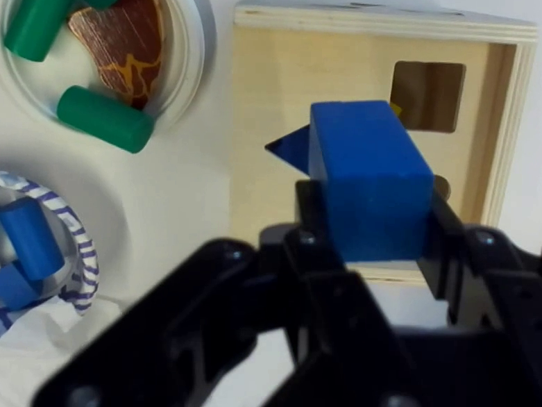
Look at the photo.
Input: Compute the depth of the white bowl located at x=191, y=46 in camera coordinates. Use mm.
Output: 356
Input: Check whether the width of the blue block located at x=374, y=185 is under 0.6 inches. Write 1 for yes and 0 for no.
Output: 0
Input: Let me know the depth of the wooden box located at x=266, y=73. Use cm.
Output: 24.1
